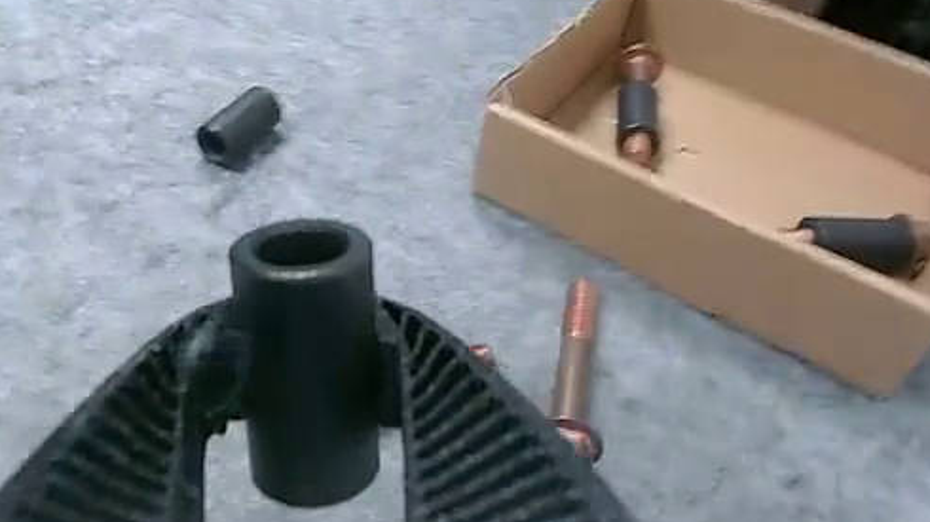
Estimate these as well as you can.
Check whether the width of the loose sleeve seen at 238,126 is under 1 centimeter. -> no
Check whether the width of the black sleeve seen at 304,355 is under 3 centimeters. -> yes
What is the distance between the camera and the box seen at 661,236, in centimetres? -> about 28.1 centimeters
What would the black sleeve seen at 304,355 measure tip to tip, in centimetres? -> about 4.3 centimeters
